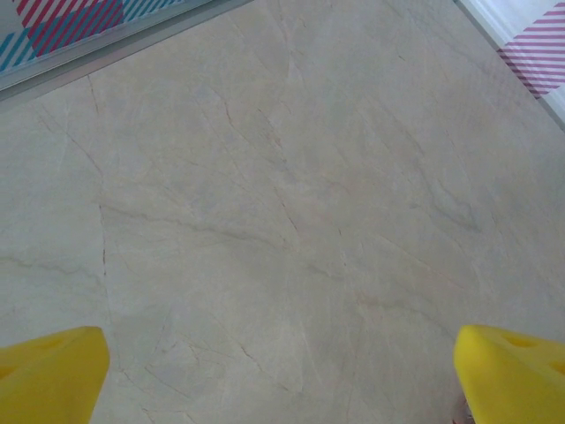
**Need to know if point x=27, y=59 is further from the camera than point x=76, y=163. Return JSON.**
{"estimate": true}

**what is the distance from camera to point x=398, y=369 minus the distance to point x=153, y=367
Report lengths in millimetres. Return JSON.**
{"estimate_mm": 58}

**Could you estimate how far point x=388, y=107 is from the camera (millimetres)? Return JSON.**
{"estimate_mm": 359}

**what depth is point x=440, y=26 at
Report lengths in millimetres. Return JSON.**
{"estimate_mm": 429}

